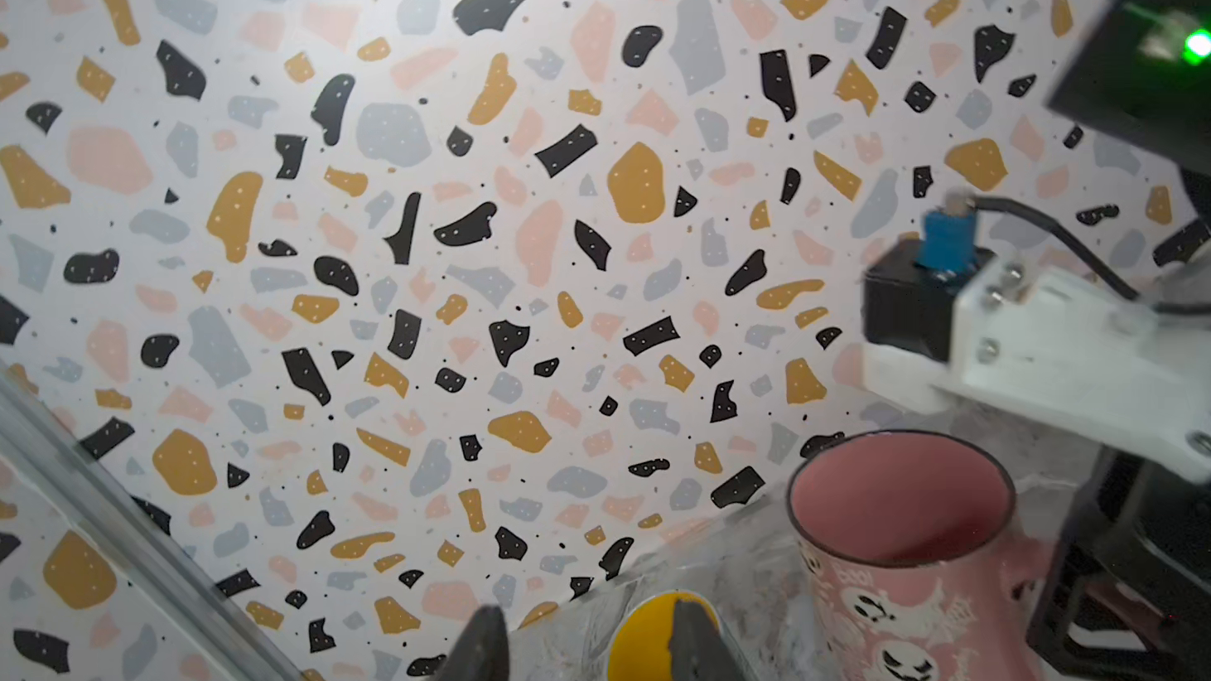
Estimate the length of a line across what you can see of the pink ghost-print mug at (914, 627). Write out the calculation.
Actual size: about 9.8 cm
Edge pixels: (842, 677), (1042, 542)
Size in pixels = sqrt((1042 - 842)^2 + (677 - 542)^2) = 241 px
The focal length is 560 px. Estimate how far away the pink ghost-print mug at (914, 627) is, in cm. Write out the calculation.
Distance from the camera = focal length * actual size / size in pixels = 560 * 9.8 / 241 = 22.8 cm
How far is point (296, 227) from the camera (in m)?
0.491
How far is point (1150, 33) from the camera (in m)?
0.098
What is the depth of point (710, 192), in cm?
51.9
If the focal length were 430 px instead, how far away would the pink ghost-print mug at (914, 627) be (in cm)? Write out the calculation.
Distance from the camera = focal length * actual size / size in pixels = 430 * 9.8 / 241 = 17.5 cm
